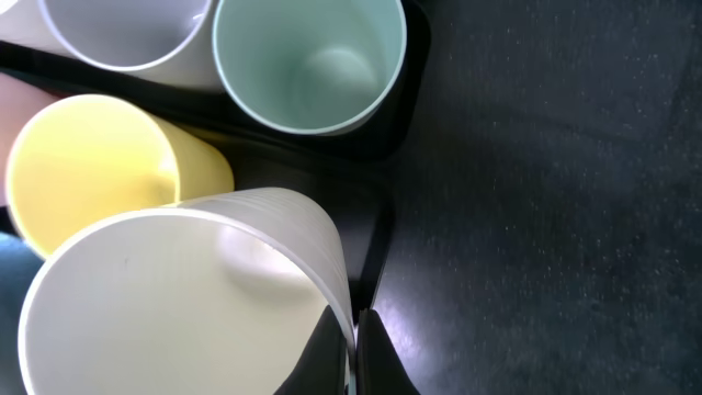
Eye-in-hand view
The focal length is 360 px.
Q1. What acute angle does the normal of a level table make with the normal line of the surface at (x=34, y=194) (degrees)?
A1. 47

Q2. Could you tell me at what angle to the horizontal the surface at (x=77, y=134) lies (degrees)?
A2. 64

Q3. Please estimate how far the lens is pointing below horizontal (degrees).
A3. 85

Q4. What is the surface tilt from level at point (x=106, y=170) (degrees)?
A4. 72

